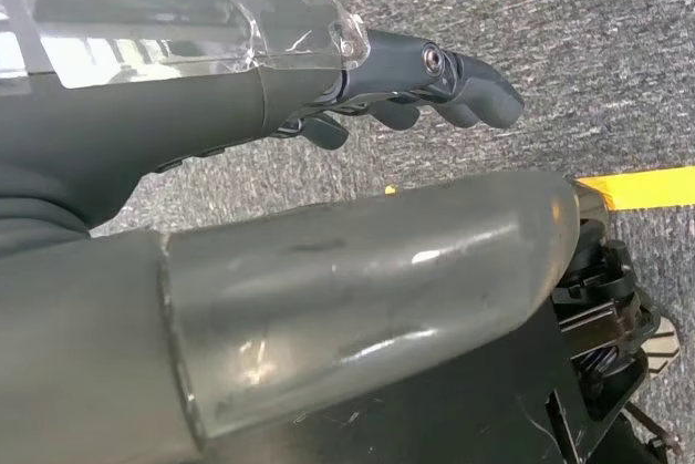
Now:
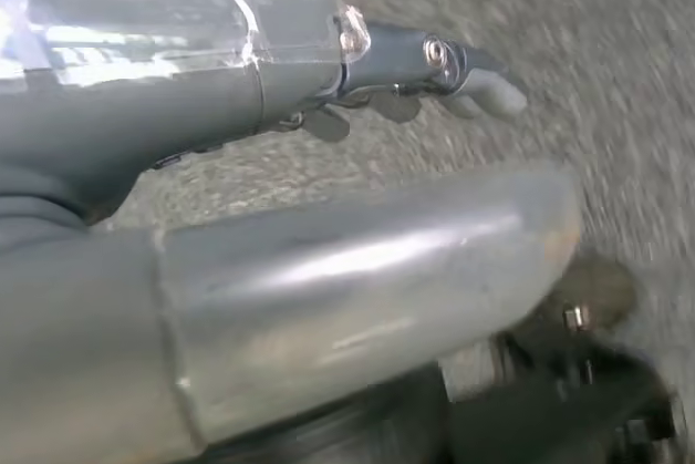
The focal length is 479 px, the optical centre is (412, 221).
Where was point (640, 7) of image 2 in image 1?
out of view
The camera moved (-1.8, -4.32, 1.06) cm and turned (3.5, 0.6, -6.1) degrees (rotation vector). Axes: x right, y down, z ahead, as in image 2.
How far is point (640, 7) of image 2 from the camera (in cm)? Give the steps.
Same point in image 1: out of view, so can't triangulate
Depth by eye ≈ 49.3 cm
